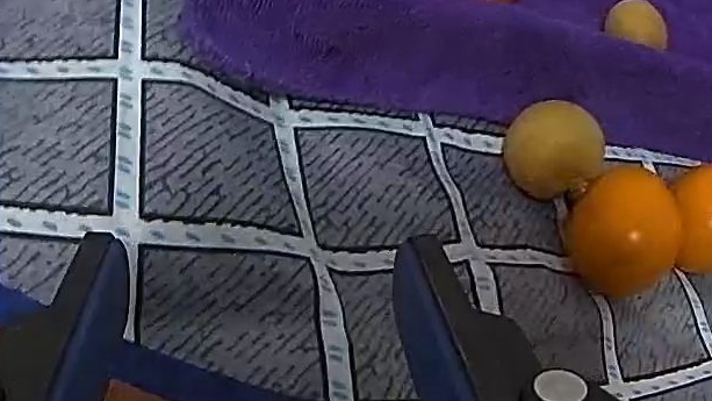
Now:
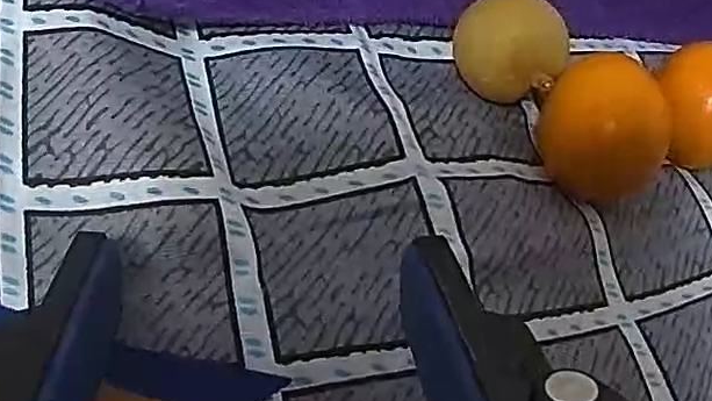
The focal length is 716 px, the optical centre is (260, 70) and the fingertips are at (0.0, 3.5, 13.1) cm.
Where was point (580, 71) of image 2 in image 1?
[609, 178]
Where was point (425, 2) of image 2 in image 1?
[485, 102]
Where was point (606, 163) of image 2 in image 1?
[623, 262]
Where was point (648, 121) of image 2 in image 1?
[662, 229]
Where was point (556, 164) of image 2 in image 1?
[580, 258]
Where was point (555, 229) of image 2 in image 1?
[575, 316]
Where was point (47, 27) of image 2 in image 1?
[164, 77]
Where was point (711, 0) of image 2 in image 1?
out of view
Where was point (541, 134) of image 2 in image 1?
[569, 229]
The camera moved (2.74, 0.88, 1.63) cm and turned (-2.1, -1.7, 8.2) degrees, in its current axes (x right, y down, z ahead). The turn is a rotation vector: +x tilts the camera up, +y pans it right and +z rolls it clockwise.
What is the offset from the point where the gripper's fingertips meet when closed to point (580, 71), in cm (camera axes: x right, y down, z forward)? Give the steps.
In image 1: (609, 178)
Lens distortion: too large to triangulate
Estimated depth ~ 14.9 cm
Right of the camera ~ 7.2 cm
Down from the camera ~ 0.0 cm
From the fingertips = (right, down, depth) - fingertips = (7.2, 0.0, 14.9) - (0.0, 3.5, 13.1) = (7.2, -3.5, 1.8) cm
Between the fingers? no
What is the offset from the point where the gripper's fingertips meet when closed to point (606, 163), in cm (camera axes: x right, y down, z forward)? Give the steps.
In image 1: (623, 262)
Lens distortion: too large to triangulate
Estimated depth ~ 14.1 cm
Right of the camera ~ 7.5 cm
Down from the camera ~ 2.0 cm
From the fingertips = (right, down, depth) - fingertips = (7.5, 2.0, 14.1) - (0.0, 3.5, 13.1) = (7.5, -1.5, 1.0) cm
Between the fingers? no
